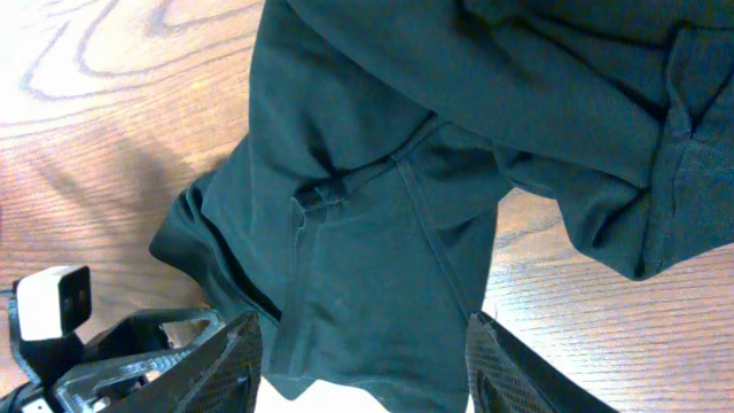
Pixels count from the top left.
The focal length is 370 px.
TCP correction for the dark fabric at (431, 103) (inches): 1.6 right and 1.3 up
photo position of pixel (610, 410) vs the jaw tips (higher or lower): lower
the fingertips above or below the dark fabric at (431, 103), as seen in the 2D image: below
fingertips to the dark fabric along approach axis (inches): 6.2
